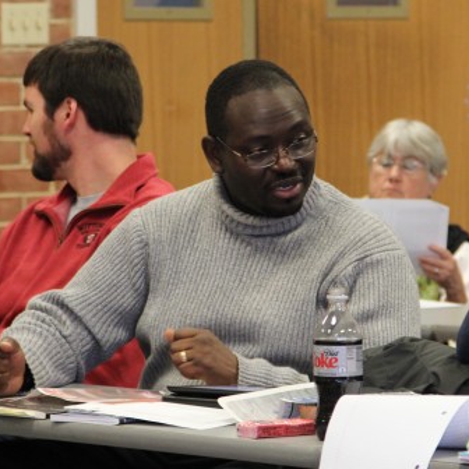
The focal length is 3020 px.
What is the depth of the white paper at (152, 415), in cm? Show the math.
Endpoints: (79, 404), (234, 423)
Physical span ≈ 23.4 cm
Span in pixels = √((234 - 79)² + (423 - 404)²) = 156 px
Depth = focal length · physical span / span in pixels = 3020 · 23.4 / 156 = 453.0 cm
